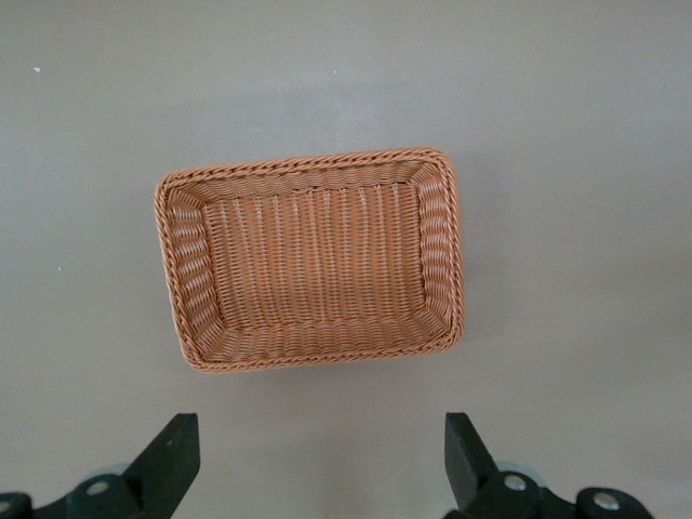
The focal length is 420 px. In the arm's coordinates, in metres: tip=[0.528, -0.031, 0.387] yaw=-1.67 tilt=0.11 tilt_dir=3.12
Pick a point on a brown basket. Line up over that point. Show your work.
Brown basket: at (304, 260)
Where the gripper would land: (338, 253)
Gap right in the image ≈ -0.043 m
Gap up in the image ≈ -0.007 m
Image right, in the arm's axes = (cos(yaw), sin(yaw)) = (cos(-1.67), sin(-1.67)) = (-0.099, -0.995)
Image up, in the arm's axes = (-sin(yaw), cos(yaw)) = (0.995, -0.099)
Move = gap right × image right + gap up × image up = -0.043 × (-0.099, -0.995) + (-0.007) × (0.995, -0.099) = (-0.003, 0.043) m
New position = tip + move = (0.528, -0.031) + (-0.003, 0.043) = (0.525, 0.012) m
Length of the move = √((-0.003)² + 0.043²) = 0.043 m
Already lined up (within 0.02 m)? 0.043 ≥ 0.02, so no
